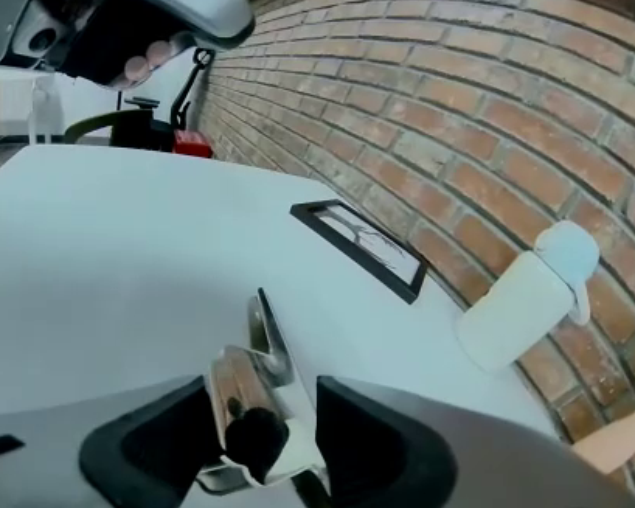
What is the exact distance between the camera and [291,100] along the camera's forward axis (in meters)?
0.665

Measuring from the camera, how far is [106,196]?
0.180m

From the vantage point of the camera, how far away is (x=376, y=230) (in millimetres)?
408

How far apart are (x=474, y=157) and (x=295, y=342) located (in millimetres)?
374

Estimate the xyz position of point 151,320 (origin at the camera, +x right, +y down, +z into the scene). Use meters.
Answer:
(-0.100, 0.042, 0.117)

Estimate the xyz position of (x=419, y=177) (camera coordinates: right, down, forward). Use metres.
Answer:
(0.182, -0.131, 0.398)

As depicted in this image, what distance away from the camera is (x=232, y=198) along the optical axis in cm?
29.1

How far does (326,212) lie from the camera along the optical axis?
14.66 inches

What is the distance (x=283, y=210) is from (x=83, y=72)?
0.892ft

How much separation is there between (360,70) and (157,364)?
0.639 metres

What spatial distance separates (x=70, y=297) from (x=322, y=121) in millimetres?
626

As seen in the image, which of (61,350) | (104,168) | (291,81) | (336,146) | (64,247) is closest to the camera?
(61,350)

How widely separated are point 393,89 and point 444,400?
513mm

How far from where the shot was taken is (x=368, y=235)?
373 millimetres

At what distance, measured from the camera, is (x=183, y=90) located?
52.30 inches

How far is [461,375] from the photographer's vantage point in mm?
219

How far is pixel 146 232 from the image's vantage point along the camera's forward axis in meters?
0.171

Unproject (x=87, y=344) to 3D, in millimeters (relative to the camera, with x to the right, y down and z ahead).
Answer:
(-122, 50, 85)

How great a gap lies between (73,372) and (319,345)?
15.5cm

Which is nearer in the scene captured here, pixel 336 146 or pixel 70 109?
pixel 336 146

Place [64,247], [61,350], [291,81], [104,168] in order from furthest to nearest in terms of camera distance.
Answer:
[291,81] > [104,168] > [64,247] > [61,350]

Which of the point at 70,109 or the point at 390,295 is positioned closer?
the point at 390,295

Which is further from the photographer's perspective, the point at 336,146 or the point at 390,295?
the point at 336,146
